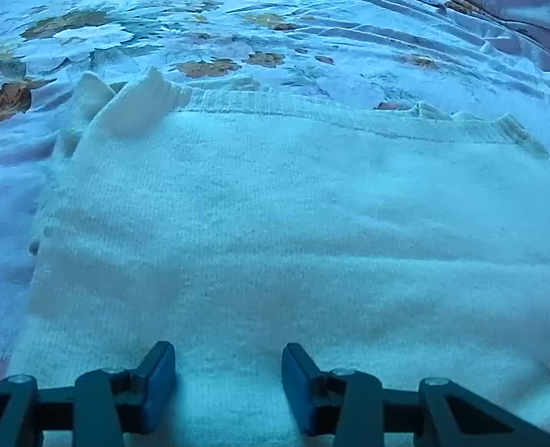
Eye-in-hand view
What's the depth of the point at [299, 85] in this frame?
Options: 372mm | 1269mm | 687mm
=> 372mm
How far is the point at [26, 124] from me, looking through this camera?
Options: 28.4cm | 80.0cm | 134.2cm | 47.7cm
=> 28.4cm
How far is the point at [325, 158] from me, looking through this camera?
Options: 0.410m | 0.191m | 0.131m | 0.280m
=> 0.280m
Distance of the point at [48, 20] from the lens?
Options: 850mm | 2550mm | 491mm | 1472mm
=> 491mm
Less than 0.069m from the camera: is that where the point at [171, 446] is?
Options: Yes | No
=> No
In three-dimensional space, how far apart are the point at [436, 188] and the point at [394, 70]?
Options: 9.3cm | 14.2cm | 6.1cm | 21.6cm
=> 21.6cm
